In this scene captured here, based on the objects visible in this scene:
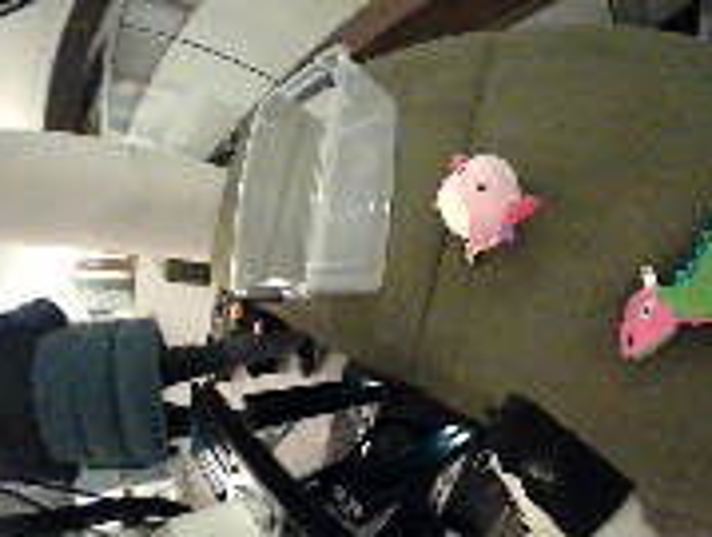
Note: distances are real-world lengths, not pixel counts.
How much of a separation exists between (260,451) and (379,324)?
317mm

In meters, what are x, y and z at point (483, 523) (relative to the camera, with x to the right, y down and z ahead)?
(0.253, 0.515, 0.433)

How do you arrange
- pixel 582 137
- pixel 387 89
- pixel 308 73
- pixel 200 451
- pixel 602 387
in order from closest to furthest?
1. pixel 602 387
2. pixel 582 137
3. pixel 200 451
4. pixel 308 73
5. pixel 387 89

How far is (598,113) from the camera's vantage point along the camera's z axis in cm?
35.1

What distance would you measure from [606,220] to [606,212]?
1.2 centimetres

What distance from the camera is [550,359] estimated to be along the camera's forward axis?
0.345 meters

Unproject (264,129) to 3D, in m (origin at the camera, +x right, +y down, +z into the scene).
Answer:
(-0.220, -0.337, 0.701)

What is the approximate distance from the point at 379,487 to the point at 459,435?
229 mm

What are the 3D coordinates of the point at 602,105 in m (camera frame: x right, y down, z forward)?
(0.355, -0.278, 0.346)

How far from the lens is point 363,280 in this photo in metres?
0.534

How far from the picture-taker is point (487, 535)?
16.49 inches

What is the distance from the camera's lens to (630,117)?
1.031 ft

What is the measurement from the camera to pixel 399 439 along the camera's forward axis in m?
0.616

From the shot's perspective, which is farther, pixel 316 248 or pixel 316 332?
pixel 316 332

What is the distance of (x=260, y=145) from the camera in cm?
69.8

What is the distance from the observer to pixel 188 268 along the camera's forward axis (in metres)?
2.341

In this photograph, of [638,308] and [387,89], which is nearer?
[638,308]

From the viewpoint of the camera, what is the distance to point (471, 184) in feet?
1.236

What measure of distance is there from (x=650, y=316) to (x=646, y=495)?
258mm

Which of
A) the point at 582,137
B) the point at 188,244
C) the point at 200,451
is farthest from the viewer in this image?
the point at 188,244

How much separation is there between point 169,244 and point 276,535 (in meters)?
1.478

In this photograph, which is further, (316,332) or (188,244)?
(188,244)

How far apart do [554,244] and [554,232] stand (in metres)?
0.018
